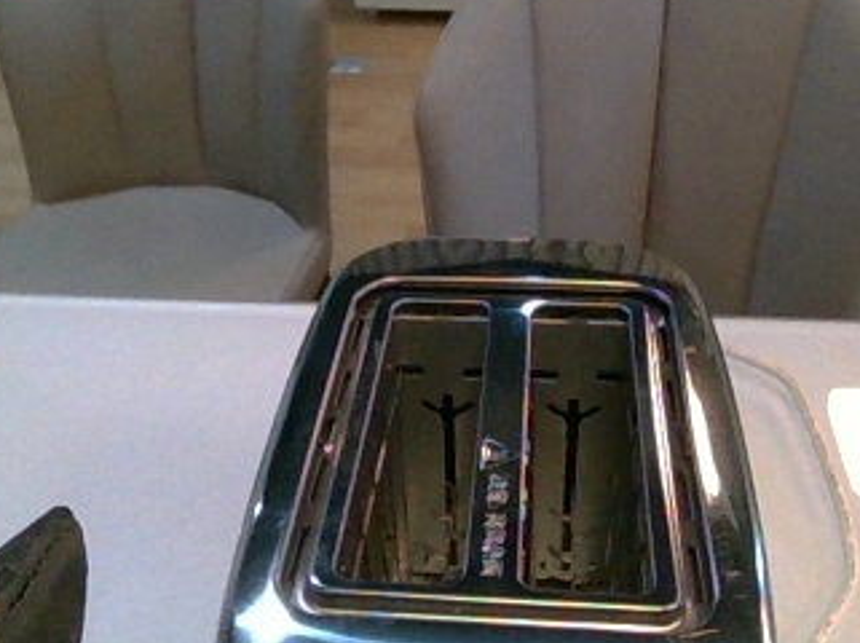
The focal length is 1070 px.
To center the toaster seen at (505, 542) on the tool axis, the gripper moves 0.5 in to the right and 5.6 in down.
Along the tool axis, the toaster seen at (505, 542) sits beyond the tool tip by 6.2 in.
